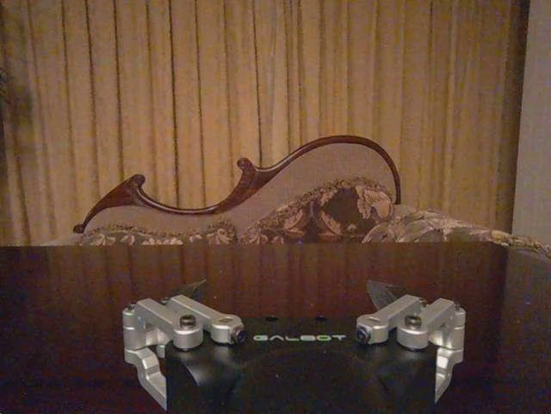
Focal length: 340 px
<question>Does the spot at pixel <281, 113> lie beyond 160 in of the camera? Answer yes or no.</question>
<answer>no</answer>
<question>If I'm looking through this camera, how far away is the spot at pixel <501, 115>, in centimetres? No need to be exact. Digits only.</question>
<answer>222</answer>
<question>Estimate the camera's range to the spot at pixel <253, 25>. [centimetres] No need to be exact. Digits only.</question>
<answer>214</answer>
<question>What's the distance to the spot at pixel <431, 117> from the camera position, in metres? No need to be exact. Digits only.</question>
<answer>2.23</answer>
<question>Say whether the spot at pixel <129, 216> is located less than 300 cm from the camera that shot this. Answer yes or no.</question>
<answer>yes</answer>
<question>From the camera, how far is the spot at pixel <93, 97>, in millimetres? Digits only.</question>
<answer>2186</answer>
